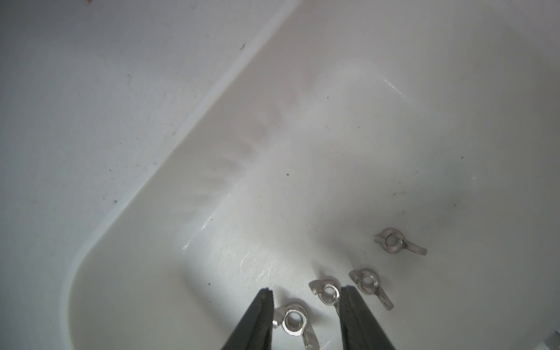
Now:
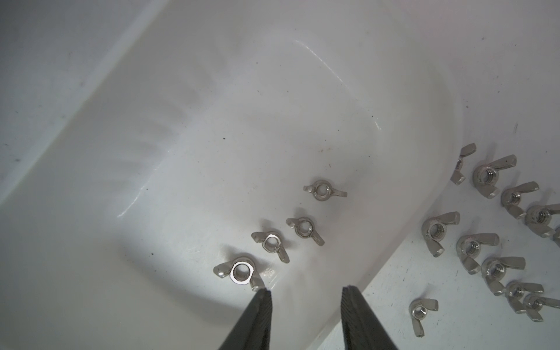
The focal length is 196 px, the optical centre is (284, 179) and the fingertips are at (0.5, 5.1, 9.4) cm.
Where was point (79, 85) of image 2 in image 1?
[171, 134]
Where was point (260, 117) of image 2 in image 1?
[327, 154]
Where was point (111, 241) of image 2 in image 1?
[175, 266]
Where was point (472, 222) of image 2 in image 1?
out of view
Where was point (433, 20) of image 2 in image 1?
out of view
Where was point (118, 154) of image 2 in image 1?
[191, 188]
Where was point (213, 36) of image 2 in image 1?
[287, 72]
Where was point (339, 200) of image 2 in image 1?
[413, 256]
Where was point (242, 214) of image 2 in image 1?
[299, 255]
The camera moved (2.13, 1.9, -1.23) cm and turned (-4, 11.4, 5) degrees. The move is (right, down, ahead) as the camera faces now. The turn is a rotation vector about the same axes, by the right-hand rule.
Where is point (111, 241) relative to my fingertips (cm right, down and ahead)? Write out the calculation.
Same point in image 1: (175, 266)
Lens distortion: small
With the camera's turn undone = (175, 266) rotated by (4, -11.4, -5) degrees = (131, 273)
Shift in y = 273 - 241 = 32 px
Pixels from centre = 273 - 179 = 94 px
Depth = (focal length · move down - pixels from centre · move ahead) / shift = (196 · 1.9 - 94 · (-1.23)) / 32 = (372.4 - (-115.62)) / 32 = 488.02 / 32 = 15.3 cm
Right of the camera ≈ -13.6 cm
Down from the camera ≈ 4.5 cm
From the fingertips = (right, down, depth) - fingertips = (-13.6, 4.5, 15.3) - (0.5, 5.1, 9.4) = (-14.1, -0.6, 5.9) cm
Between the fingers? no
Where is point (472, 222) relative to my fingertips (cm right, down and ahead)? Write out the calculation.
Same point in image 1: out of view, so can't triangulate
Depth by eye ≈ 18.3 cm
Right of the camera ≈ 17.5 cm
Down from the camera ≈ 3.8 cm
From the fingertips = (right, down, depth) - fingertips = (17.5, 3.8, 18.3) - (0.5, 5.1, 9.4) = (17.0, -1.3, 8.9) cm
Between the fingers? no
